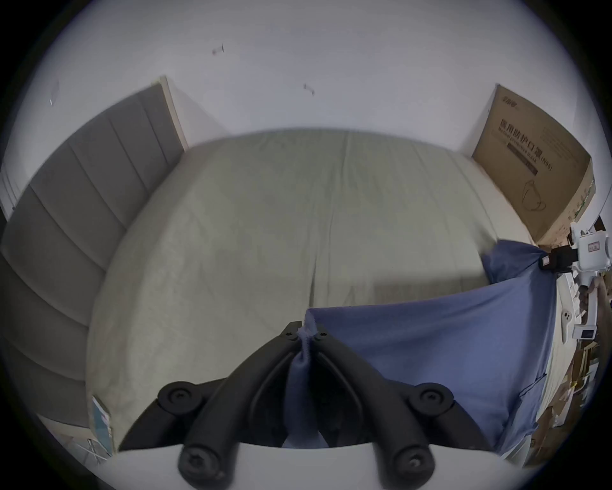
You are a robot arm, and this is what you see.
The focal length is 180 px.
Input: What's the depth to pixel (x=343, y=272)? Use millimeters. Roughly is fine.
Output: 288mm
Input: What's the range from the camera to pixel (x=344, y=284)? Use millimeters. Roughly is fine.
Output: 276mm
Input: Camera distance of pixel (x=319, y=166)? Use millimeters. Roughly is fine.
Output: 464mm
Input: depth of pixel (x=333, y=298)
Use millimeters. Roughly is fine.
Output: 264mm
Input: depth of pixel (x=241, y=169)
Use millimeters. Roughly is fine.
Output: 472mm
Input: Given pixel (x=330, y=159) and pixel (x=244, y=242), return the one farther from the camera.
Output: pixel (x=330, y=159)
